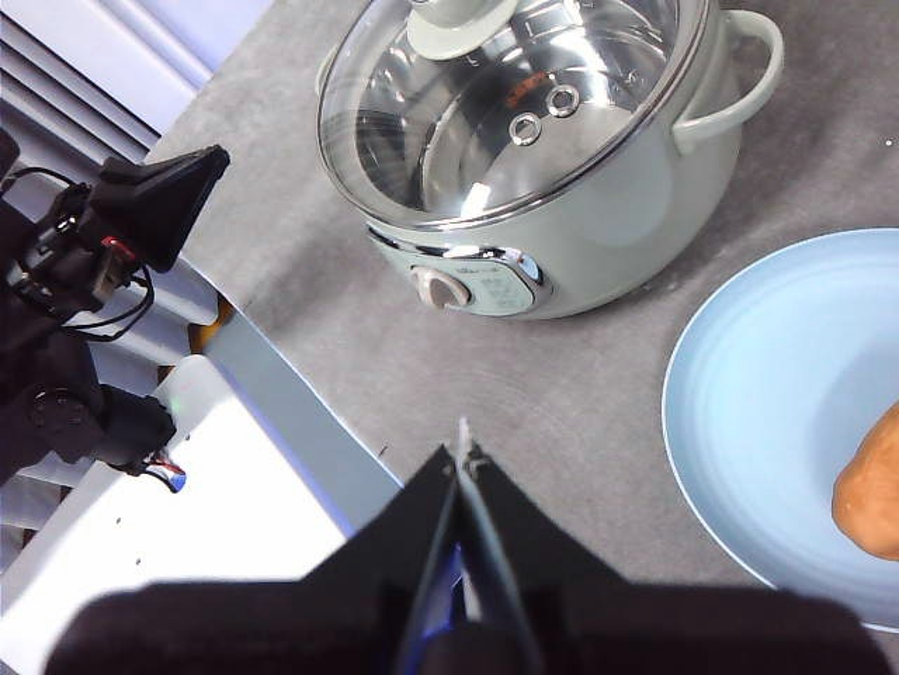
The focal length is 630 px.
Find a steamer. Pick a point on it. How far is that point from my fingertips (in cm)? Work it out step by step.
Where the fingertips would meet: pixel (460, 457), depth ≈ 13.4 cm
Steamer: pixel (563, 241), depth ≈ 33.3 cm
Ahead = object depth − fingertip depth = 33.3 − 13.4 = 19.9 cm
Right of the fingertips ≈ 5.5 cm
Down from the fingertips ≈ -7.6 cm
Total distance = √(ahead² + right² + down²) = √(19.9² + 5.5² + (-7.6)²) = 22.0 cm
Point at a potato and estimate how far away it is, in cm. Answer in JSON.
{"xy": [871, 485], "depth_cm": 27.0}
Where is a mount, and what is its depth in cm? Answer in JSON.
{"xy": [139, 211], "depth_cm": 38.5}
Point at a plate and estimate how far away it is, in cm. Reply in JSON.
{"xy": [759, 408], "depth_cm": 34.5}
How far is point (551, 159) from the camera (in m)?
0.455
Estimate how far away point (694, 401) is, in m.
0.355
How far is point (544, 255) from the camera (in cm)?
33.9
